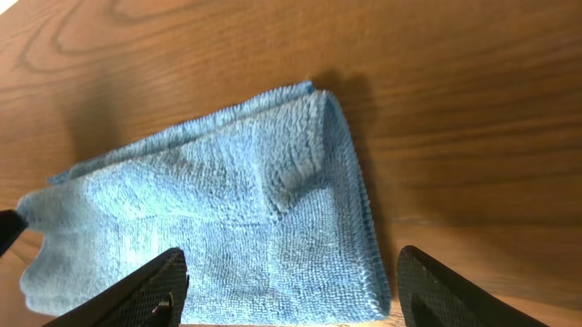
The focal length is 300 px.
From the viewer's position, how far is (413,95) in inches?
5.47

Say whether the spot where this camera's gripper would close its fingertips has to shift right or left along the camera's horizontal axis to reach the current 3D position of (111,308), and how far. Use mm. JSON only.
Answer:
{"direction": "left", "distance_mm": 37}

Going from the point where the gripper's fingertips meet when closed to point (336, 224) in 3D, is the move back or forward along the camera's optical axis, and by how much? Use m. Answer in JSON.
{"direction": "forward", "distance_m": 0.044}

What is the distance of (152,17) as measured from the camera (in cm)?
24.9

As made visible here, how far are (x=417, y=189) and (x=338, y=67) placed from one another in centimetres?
7.5

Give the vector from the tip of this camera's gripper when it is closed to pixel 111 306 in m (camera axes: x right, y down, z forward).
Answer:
(-0.037, -0.004, -0.033)

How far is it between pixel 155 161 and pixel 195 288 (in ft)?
0.265

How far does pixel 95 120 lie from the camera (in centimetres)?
27.6

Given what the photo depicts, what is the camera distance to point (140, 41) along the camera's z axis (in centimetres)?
25.5

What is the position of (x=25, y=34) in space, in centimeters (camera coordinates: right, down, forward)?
(-34.7, -16.9, 38.6)

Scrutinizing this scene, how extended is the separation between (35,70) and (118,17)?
0.566 feet

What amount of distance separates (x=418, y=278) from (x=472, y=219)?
0.061m

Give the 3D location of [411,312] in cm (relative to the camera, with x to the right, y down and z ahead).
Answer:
(3.5, 4.3, 8.3)

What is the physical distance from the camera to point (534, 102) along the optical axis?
4.56 inches

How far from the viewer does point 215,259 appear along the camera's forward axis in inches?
6.83

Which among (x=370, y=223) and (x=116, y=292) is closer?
(x=116, y=292)

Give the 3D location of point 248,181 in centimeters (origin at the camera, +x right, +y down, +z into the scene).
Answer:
(-2.0, 0.9, 14.8)

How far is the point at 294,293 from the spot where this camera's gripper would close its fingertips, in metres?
0.059

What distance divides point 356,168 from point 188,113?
133 millimetres

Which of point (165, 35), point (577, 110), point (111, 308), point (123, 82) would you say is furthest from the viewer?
point (123, 82)

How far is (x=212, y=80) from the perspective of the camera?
206mm

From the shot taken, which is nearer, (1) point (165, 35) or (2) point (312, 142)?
(2) point (312, 142)

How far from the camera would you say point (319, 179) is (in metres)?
0.140

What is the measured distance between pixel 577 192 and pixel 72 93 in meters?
0.395

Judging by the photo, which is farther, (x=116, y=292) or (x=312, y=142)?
(x=312, y=142)

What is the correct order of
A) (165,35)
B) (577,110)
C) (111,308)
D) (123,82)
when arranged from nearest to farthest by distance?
(111,308) → (577,110) → (165,35) → (123,82)

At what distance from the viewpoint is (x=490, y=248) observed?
11.8 cm
